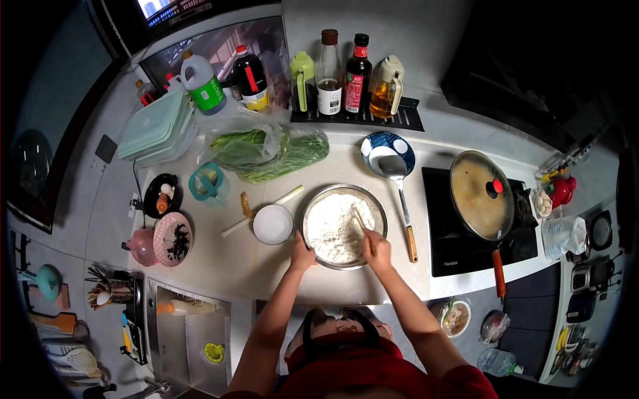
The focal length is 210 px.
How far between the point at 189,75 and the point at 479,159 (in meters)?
1.076

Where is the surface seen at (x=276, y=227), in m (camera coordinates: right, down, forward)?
(-0.130, 0.080, 0.615)

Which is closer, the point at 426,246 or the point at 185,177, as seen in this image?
the point at 426,246

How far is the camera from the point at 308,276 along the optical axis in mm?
627

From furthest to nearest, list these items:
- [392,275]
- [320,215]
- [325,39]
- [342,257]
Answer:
[320,215]
[342,257]
[392,275]
[325,39]

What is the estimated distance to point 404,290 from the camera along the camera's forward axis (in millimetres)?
417

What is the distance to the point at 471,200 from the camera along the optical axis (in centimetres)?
54.4

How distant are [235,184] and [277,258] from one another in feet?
1.080

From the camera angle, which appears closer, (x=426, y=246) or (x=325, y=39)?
(x=325, y=39)

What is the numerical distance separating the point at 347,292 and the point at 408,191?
1.431 feet

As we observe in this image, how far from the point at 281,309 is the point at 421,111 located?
719 mm

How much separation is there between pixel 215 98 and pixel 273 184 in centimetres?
40.6

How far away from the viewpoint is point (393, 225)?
682 millimetres

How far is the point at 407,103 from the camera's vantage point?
56.7 centimetres

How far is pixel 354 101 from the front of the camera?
49.1 cm

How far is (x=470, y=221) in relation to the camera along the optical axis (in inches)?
20.85

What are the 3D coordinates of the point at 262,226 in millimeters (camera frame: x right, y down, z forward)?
(-174, 78, 610)

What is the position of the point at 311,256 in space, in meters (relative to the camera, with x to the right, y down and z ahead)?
(-0.022, 0.147, 0.528)

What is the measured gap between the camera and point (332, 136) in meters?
0.749

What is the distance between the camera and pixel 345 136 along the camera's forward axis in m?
0.743

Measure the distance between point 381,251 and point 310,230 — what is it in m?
0.266

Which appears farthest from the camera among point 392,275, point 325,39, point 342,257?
point 342,257

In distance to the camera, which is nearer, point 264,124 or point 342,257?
point 264,124
